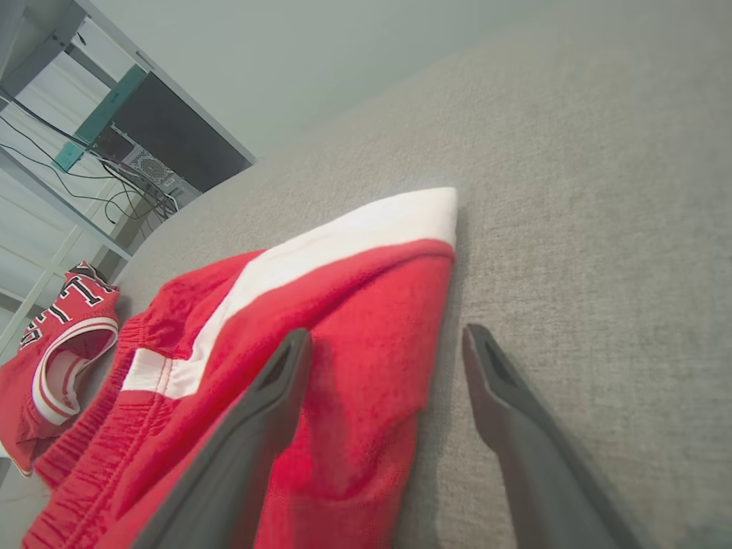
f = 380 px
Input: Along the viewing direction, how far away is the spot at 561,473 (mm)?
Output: Approx. 63 millimeters
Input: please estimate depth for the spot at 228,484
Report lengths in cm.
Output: Approx. 6.3 centimeters
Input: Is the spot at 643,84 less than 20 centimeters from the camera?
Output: Yes
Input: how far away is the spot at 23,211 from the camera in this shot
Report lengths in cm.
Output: Approx. 146.2 centimeters
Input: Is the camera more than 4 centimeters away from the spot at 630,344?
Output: Yes
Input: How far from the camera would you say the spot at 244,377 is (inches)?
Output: Approx. 4.7 inches
